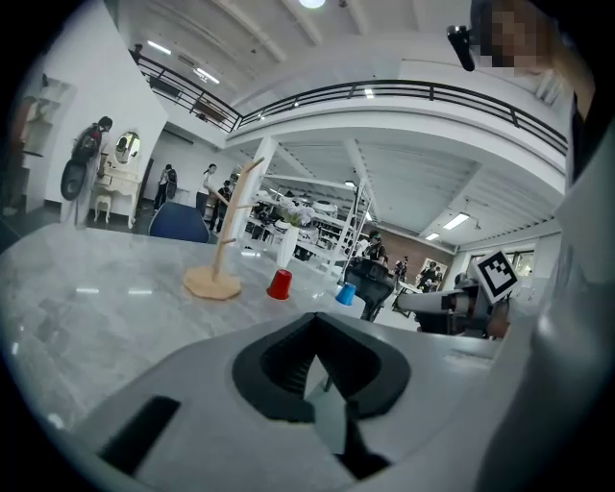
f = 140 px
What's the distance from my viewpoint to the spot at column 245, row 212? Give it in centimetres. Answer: 259.9 cm
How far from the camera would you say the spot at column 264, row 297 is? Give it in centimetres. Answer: 39.8 cm
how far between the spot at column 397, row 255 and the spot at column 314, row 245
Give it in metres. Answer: 3.822 m
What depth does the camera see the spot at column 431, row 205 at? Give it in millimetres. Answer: 2915 mm
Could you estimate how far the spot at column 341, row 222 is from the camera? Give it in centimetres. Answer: 160.9 cm
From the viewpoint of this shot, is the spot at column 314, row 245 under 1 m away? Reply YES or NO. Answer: NO
